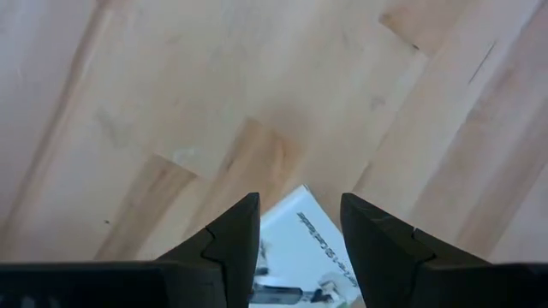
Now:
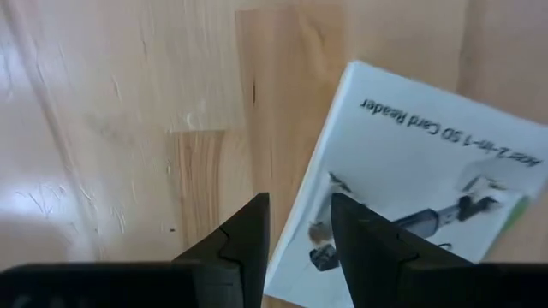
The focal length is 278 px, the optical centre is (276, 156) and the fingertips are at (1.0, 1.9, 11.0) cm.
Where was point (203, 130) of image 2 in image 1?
[182, 167]
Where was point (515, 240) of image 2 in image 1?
out of view
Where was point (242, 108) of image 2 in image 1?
[217, 169]
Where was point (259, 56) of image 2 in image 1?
[244, 147]
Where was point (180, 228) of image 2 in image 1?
[114, 224]
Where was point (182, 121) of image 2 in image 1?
[171, 154]
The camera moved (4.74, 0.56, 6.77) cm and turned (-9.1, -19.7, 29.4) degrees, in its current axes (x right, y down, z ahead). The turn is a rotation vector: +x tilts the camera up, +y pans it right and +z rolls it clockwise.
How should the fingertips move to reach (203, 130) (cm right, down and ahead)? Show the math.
Match in image 1: (182, 167)
Lens distortion: small
Without the rotation = (182, 167) rotated by (9.1, 19.7, -29.4) degrees = (283, 144)
Disparity in x = 283 − 203 = 80 px
Pixels from centre = 283 − 276 = 7 px
Depth = (focal length × move right − pixels from centre × move ahead) / disparity = (278 × 4.74 − 7 × 6.77) / 80 = (1317.72 − 47.39) / 80 = 1270.33 / 80 = 15.9 cm
Right of the camera = (x − centre x) × depth / focal length = (203 − 276) × 15.9 / 278 = -4.2 cm
Down from the camera = (y − centre y) × depth / focal length = (130 − 156) × 15.9 / 278 = -1.5 cm
From the fingertips = (right, down, depth) − fingertips = (-4.2, -1.5, 15.9) − (1.0, 1.9, 11.0) = (-5.2, -3.4, 4.9) cm
Between the fingers? no
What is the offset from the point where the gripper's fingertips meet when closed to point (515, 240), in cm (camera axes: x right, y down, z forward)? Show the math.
Match in image 1: out of view, so can't triangulate
Depth by eye ≈ 16.2 cm
Right of the camera ≈ 14.1 cm
Down from the camera ≈ 5.0 cm
From the fingertips = (right, down, depth) − fingertips = (14.1, 5.0, 16.2) − (1.0, 1.9, 11.0) = (13.1, 3.1, 5.2) cm
Between the fingers? no
